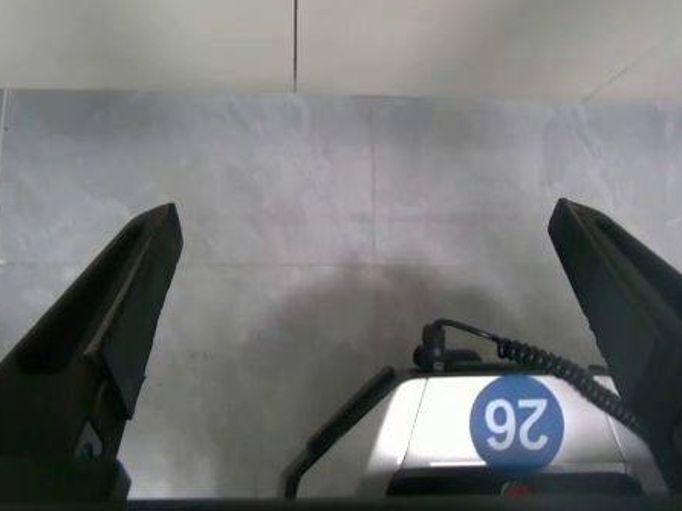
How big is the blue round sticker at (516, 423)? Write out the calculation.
Physical span ≈ 9.4 cm
Edge pixels: (516, 375), (516, 470)
Span in the image = 470 - 375 = 95 px
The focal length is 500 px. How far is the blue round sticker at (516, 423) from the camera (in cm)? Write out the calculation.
Depth = focal length × physical span / span in the image = 500 × 9.4 / 95 = 49.5 cm
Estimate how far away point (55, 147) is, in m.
0.733
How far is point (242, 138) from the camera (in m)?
0.755
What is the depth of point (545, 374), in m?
0.509
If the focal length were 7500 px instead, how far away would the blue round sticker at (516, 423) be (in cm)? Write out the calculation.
Depth = focal length × physical span / span in the image = 7500 × 9.4 / 95 = 742.1 cm
